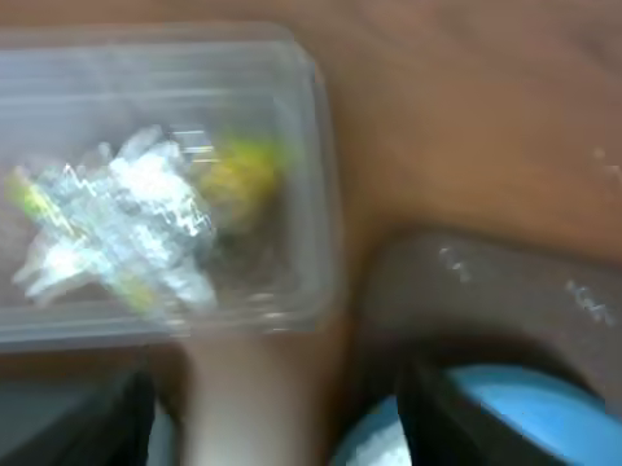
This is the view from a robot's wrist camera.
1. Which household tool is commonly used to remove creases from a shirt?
A clothes iron
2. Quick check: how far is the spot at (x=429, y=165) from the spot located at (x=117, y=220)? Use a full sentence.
Going straight from the spot at (x=429, y=165) to the spot located at (x=117, y=220) covers 21.6 cm.
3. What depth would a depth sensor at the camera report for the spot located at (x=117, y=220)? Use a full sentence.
By my estimate, the spot located at (x=117, y=220) is 25.9 cm from the camera.
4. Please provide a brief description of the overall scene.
A clear, see-through container holding a crumpled, shiny whitish item and something yellow rests on a brown surface. A rounded blue object is partly visible at the lower right, on or above a dark brown area. Dark shapes, possibly parts of a gripper, intrude along the bottom edge.
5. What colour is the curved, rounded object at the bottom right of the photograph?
Blue
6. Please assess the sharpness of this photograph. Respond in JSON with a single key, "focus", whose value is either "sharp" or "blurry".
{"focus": "blurry"}
